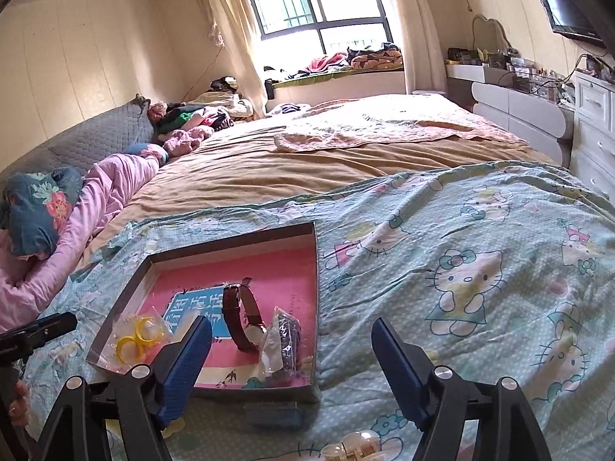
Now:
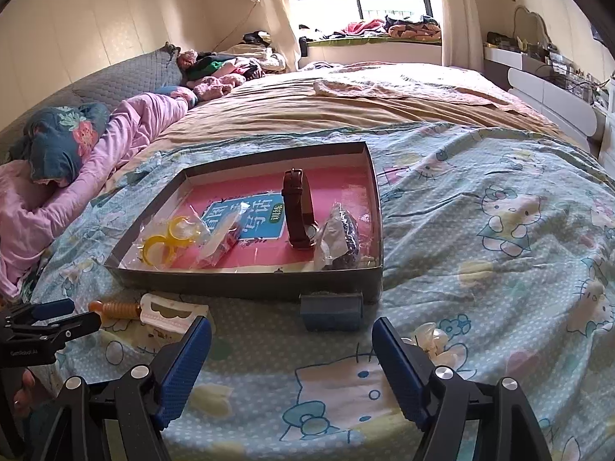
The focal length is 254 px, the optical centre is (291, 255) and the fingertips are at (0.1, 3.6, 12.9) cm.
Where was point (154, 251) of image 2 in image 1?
[127, 349]
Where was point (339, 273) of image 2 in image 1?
[273, 390]
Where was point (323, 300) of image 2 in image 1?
[264, 411]
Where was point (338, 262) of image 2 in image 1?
[276, 375]
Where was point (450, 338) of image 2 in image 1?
[385, 434]
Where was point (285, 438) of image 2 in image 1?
out of view
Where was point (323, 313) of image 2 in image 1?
[265, 422]
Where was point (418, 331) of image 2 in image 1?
[346, 438]
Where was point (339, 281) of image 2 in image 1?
[276, 394]
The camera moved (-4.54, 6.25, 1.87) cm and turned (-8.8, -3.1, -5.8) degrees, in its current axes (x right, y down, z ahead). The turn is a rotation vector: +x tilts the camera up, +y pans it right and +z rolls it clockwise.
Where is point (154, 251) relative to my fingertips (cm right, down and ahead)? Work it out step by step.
Match in image 1: (127, 349)
Lens distortion: too large to triangulate
Depth ≈ 25.7 cm
Right of the camera ≈ -15.4 cm
Down from the camera ≈ -0.4 cm
From the fingertips = (right, down, depth) - fingertips = (-15.4, -0.4, 25.7) - (0.1, 3.6, 12.9) = (-15.5, -4.0, 12.8) cm
Is that point where the fingertips would close? no
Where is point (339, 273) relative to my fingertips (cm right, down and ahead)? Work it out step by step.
Match in image 1: (273, 390)
Lens distortion: too large to triangulate
Depth ≈ 17.1 cm
Right of the camera = (x - centre x) × depth / focal length = (339 - 291) × 17.1 / 254 = 3.2 cm
Down from the camera = (y - centre y) × depth / focal length = (273 - 255) × 17.1 / 254 = 1.2 cm
From the fingertips = (right, down, depth) - fingertips = (3.2, 1.2, 17.1) - (0.1, 3.6, 12.9) = (3.1, -2.4, 4.2) cm
Is that point where the fingertips would close? no
